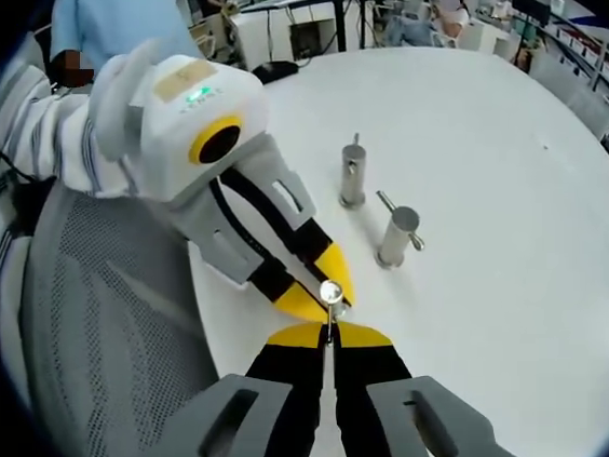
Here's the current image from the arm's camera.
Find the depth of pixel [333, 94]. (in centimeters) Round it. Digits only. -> 34
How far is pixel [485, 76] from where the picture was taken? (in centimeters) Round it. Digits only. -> 36
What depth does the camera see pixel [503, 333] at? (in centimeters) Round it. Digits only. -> 13
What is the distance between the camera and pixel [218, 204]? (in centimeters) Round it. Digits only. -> 13
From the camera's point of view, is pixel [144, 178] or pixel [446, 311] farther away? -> pixel [446, 311]
